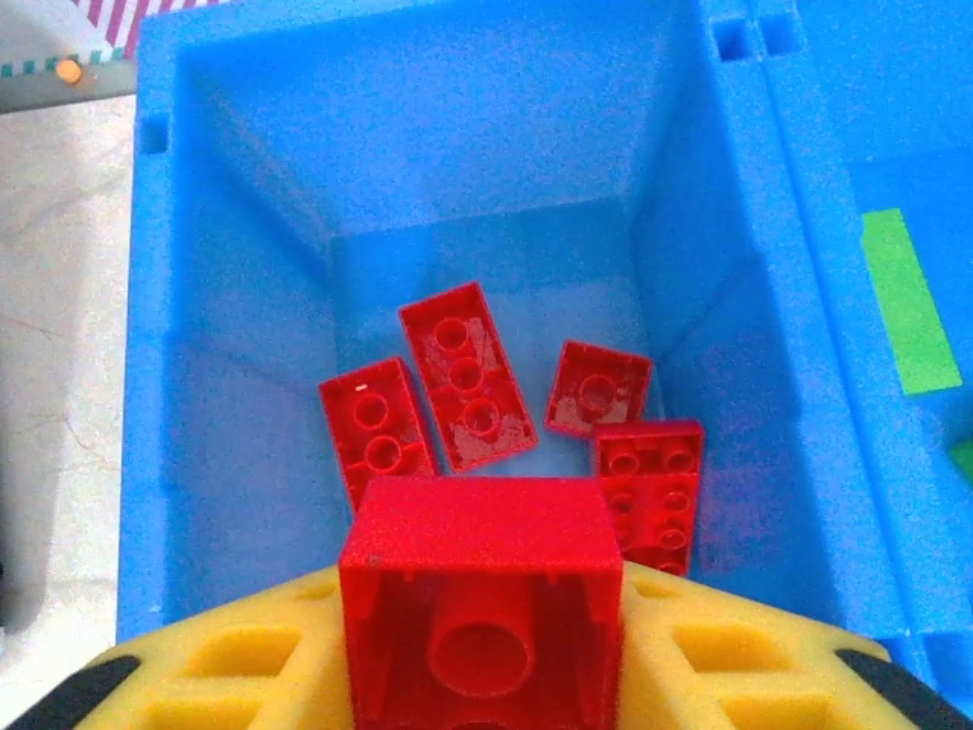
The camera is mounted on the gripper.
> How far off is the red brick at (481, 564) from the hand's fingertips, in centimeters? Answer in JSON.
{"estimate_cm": 3.0}
